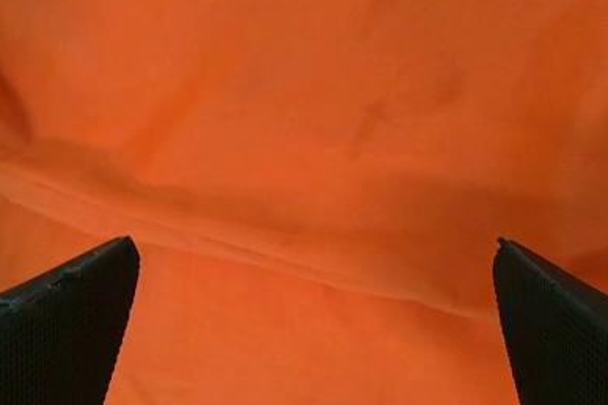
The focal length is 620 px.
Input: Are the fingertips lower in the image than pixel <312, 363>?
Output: No.
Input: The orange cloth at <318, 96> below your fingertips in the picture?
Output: No.
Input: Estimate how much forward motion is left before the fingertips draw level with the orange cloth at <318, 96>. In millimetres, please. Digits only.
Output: 93
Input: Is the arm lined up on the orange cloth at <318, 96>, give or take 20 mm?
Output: No.
